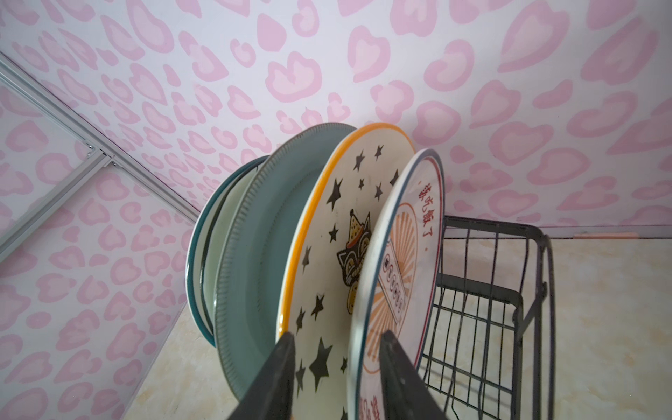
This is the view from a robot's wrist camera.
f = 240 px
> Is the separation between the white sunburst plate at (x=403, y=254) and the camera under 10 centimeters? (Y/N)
N
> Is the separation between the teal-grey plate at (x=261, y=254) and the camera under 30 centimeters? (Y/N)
Y
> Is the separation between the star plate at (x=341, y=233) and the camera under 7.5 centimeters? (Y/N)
N
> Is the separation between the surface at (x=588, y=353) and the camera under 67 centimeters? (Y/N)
Y
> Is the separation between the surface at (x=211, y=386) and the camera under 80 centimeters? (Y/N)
Y
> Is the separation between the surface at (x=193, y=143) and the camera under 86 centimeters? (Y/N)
Y
